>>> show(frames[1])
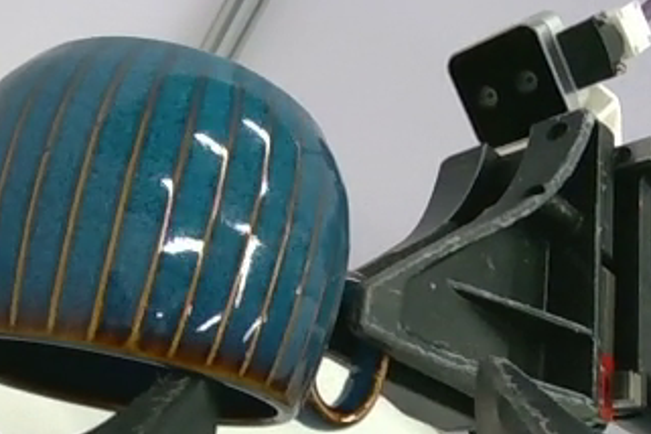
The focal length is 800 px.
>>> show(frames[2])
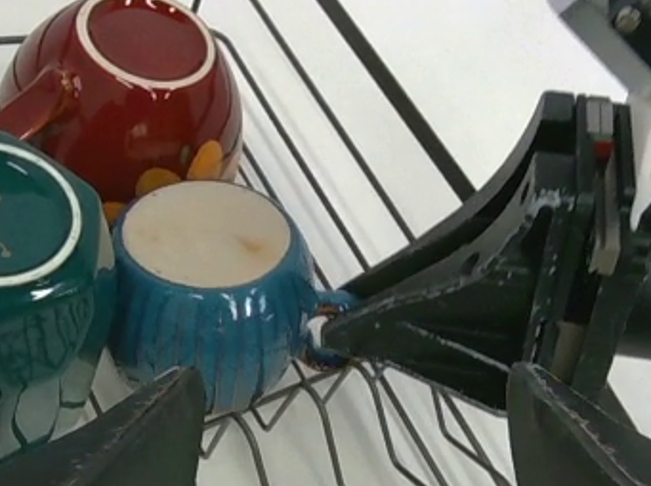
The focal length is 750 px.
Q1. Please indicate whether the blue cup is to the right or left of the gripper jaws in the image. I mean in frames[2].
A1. Left

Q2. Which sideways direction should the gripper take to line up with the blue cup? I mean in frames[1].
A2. Left

